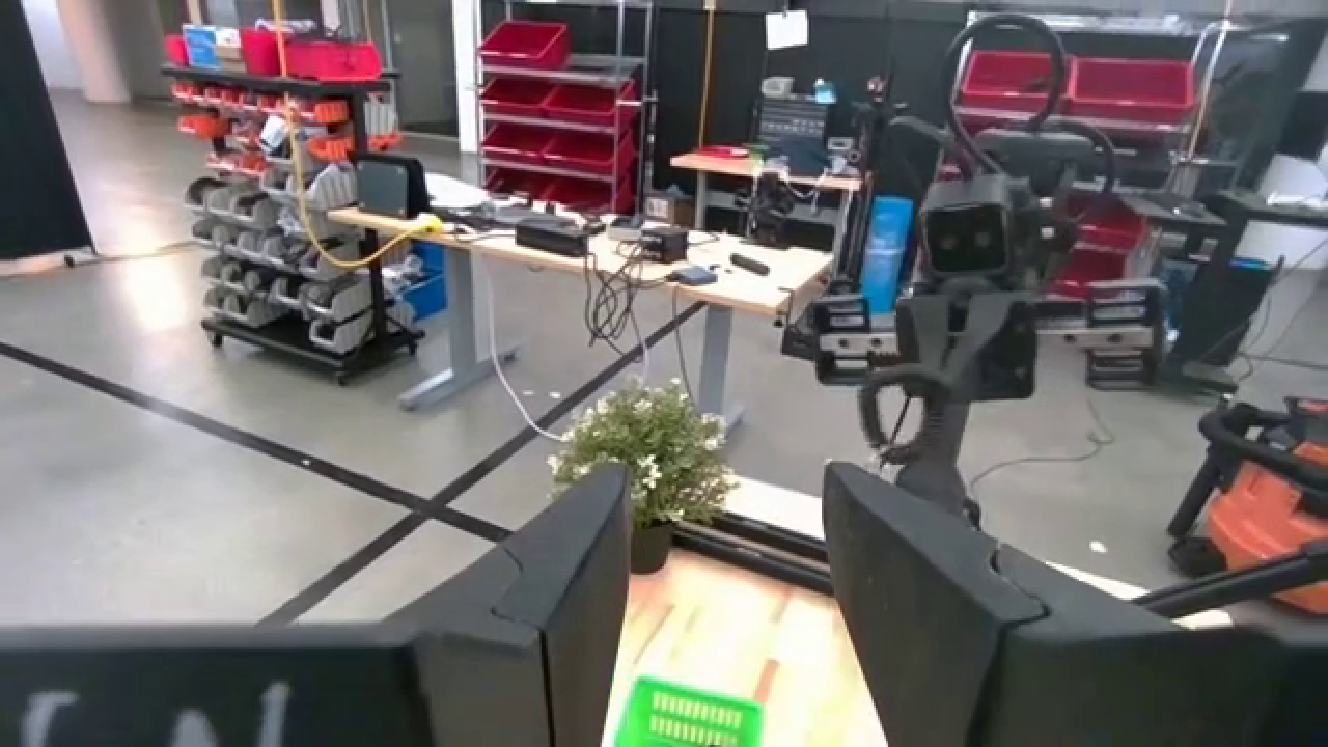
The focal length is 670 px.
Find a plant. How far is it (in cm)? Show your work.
Position in the image: (644, 428)
Edges: (551, 465), (720, 448)
Apparent size = √((720 - 551)² + (465 - 448)²) = 170 px
Real size ≈ 18.3 cm
Distance from the camera = focal length · real size / apparent size = 670 · 18.3 / 170 = 72.1 cm
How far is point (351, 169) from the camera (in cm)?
270.2
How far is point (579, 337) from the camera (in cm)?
367.8
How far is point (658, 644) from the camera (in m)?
0.689
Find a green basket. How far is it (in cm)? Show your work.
Position in the image: (679, 716)
Edges: (627, 711), (760, 711)
Apparent size = 760 - 627 = 133 px
Real size ≈ 11.3 cm
Distance from the camera = focal length · real size / apparent size = 670 · 11.3 / 133 = 56.9 cm
